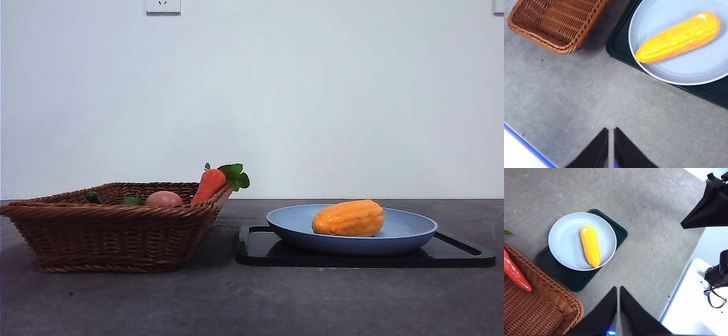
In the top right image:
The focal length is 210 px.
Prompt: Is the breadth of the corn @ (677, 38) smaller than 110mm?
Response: yes

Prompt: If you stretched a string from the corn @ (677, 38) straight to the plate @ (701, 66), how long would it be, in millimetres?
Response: ~62mm

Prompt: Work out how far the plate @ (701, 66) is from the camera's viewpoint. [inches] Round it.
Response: ~14in

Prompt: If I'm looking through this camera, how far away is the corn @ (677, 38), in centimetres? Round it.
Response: ~33cm

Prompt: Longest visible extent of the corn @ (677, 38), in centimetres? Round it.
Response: ~14cm

